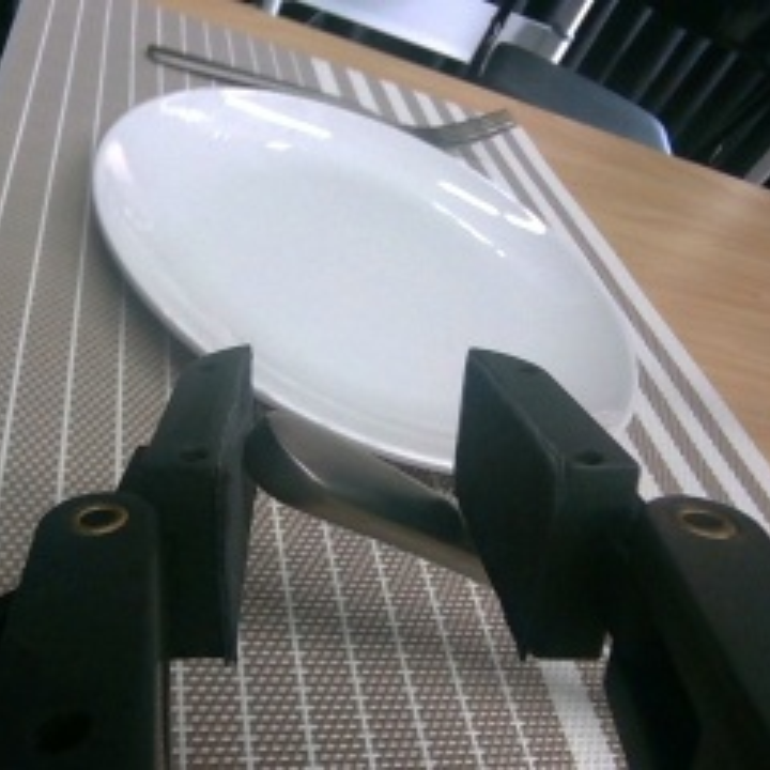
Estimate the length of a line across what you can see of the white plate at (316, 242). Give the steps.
True span: about 19.2 cm
Opposite edges: (99, 149), (627, 413)
Span in the image = sqrt((627 - 99)^2 + (413 - 149)^2) = 590 px
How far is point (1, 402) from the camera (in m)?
0.167
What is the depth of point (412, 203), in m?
0.306
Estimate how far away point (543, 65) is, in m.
1.298
